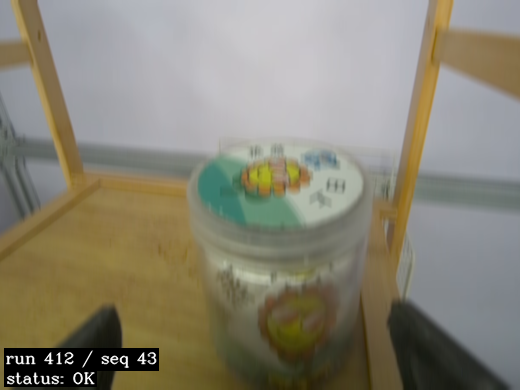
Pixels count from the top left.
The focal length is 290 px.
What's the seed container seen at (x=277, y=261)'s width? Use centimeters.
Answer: 6.7 cm
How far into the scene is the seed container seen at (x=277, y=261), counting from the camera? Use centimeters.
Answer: 10.1 cm
